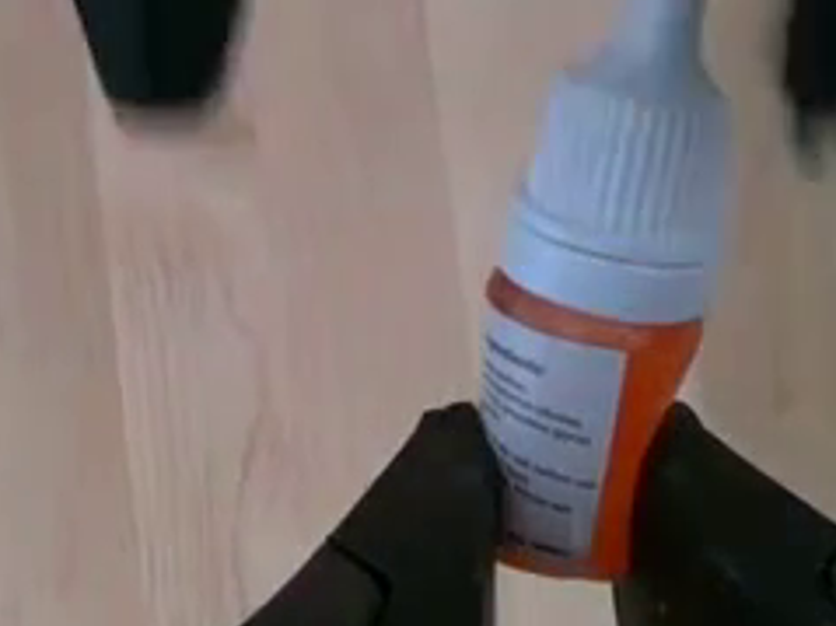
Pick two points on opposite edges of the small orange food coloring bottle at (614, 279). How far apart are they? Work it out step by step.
Real span ≈ 1.7 cm
Edges: (505, 246), (709, 309)
Apparent span = √((709 − 505)² + (309 − 246)²) = 214 px
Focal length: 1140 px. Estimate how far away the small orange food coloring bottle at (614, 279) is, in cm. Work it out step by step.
Distance = focal length × real span ÷ apparent span = 1140 × 1.7 ÷ 214 = 9.1 cm
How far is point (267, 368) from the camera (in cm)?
26.8
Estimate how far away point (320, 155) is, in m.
0.267
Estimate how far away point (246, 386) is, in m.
0.270
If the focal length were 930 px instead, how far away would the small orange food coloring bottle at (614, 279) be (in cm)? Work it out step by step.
Distance = focal length × real span ÷ apparent span = 930 × 1.7 ÷ 214 = 7.4 cm
